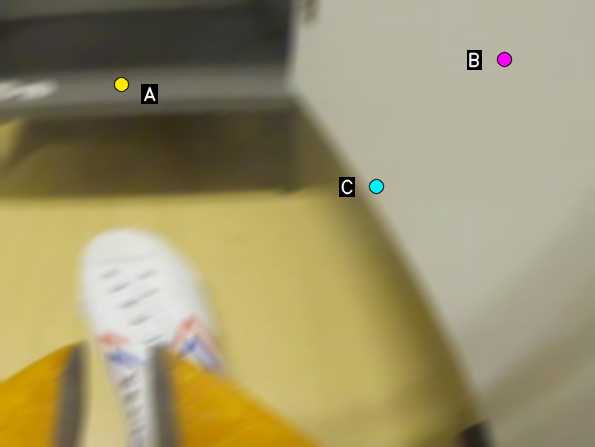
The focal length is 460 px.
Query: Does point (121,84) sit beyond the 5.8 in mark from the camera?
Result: yes
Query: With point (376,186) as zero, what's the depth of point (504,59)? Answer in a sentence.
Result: I'd say -4.5 in.
